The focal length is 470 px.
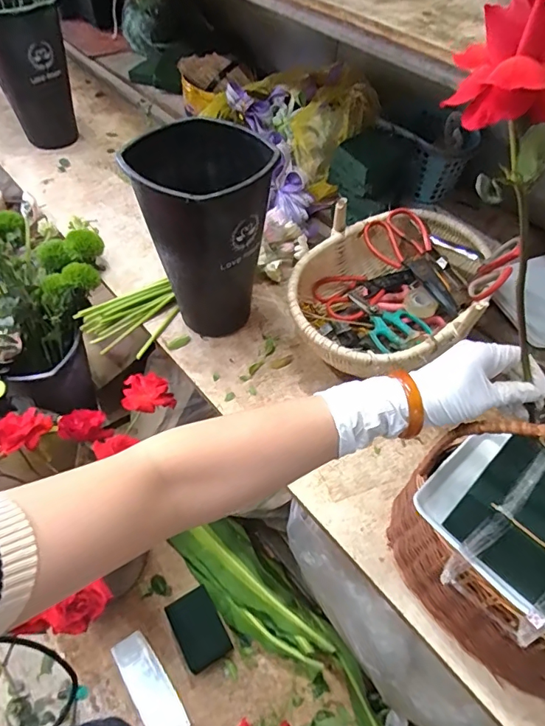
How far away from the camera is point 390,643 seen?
707 millimetres

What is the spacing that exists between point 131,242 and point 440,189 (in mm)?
671

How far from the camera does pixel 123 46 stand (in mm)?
1595

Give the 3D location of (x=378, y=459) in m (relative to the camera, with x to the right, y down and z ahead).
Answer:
(0.156, 0.141, 0.684)

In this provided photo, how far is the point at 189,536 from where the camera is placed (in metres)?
0.985

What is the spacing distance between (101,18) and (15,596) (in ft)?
6.682

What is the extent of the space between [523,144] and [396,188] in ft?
2.212

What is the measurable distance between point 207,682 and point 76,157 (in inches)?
47.27

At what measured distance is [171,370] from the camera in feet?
3.277

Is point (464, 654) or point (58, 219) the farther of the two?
point (58, 219)

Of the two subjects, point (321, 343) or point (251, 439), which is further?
point (321, 343)

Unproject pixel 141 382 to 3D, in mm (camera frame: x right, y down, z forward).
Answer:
(-213, 32, 780)

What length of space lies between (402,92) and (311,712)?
1.318 meters

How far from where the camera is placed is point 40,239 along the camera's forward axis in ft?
3.135

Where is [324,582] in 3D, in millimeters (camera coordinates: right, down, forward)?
(82, 341, 736)

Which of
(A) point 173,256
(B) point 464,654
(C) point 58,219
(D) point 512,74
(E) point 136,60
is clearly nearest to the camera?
(D) point 512,74

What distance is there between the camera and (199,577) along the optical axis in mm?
950

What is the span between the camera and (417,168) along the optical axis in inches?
38.16

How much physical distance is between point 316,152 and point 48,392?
78.5cm

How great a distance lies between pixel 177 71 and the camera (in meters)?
1.208

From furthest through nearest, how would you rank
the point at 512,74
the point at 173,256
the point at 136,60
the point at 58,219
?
the point at 136,60
the point at 58,219
the point at 173,256
the point at 512,74

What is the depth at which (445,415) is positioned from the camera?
404 mm

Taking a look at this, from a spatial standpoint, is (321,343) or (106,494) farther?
(321,343)
